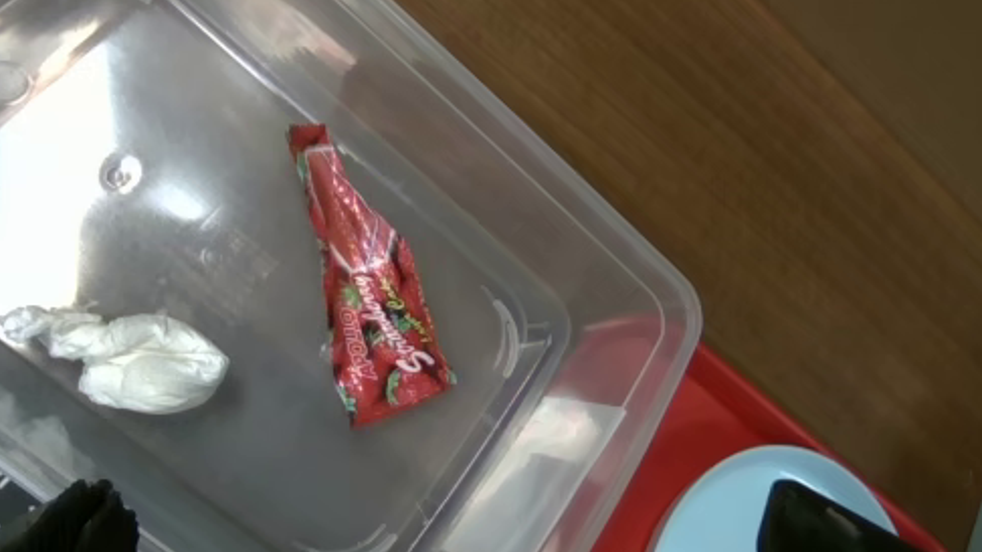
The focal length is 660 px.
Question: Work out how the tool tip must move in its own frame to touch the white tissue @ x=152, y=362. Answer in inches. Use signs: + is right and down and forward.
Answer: -4.4, 2.5, 5.4

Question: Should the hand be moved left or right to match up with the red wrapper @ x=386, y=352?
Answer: left

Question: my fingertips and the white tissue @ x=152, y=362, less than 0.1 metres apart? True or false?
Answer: False

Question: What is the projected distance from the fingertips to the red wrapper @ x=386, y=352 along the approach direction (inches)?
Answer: 7.1

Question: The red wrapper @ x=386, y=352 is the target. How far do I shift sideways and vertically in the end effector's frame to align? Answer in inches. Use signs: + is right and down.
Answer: -1.1, 3.4

